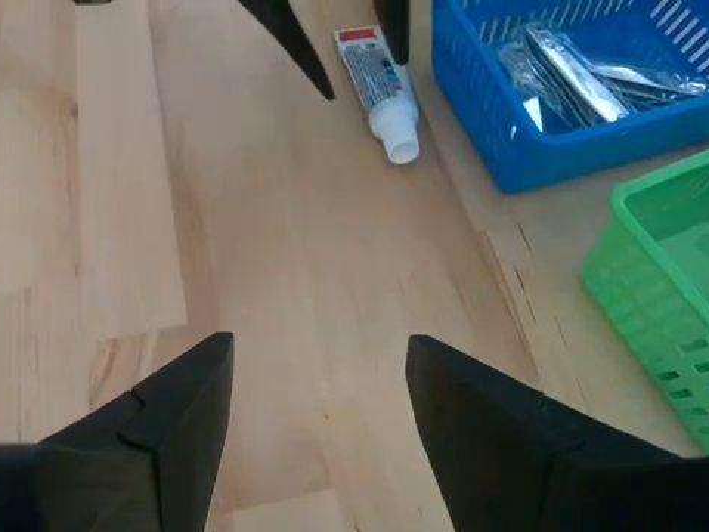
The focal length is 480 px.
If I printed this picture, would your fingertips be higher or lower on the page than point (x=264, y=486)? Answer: Higher
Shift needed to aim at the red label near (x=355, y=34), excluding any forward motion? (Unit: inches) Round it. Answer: Right: 1in, then up: 3in
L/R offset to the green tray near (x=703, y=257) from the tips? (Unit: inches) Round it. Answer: Right: 7in
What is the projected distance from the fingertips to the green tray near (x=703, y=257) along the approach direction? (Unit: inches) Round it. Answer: 4in
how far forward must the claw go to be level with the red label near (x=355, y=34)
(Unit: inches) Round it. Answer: 8in
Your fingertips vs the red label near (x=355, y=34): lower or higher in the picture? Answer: Lower
